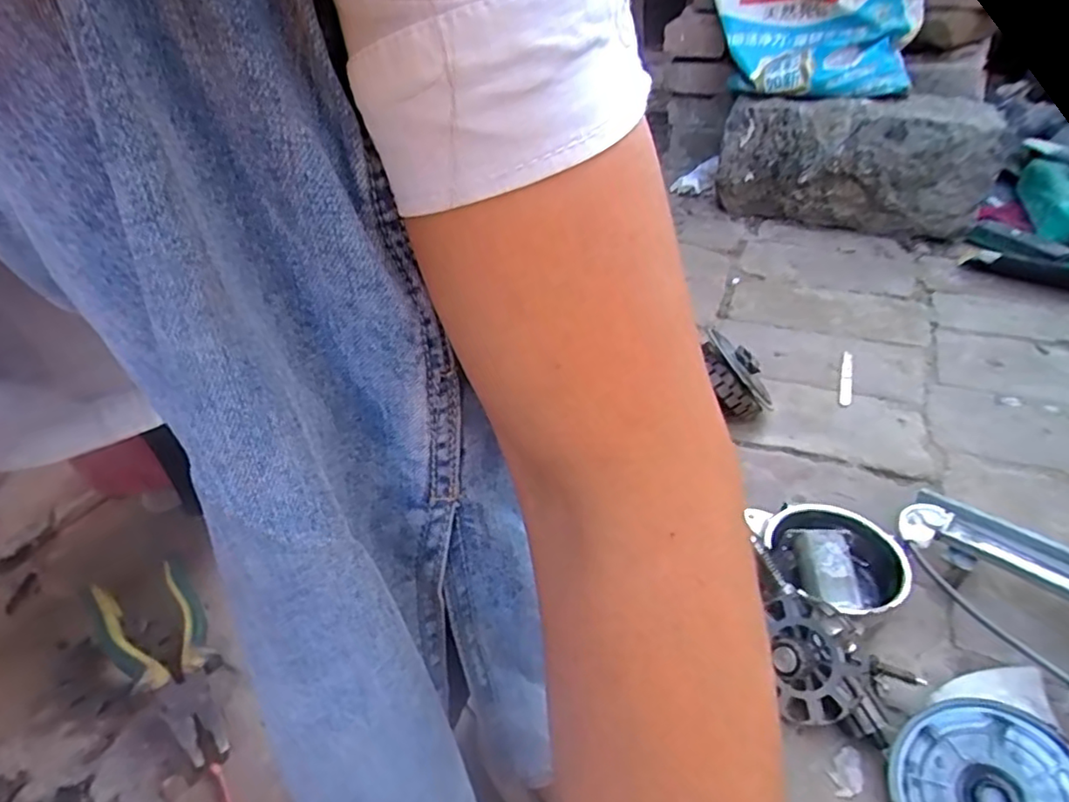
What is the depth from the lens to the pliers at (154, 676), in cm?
45.6
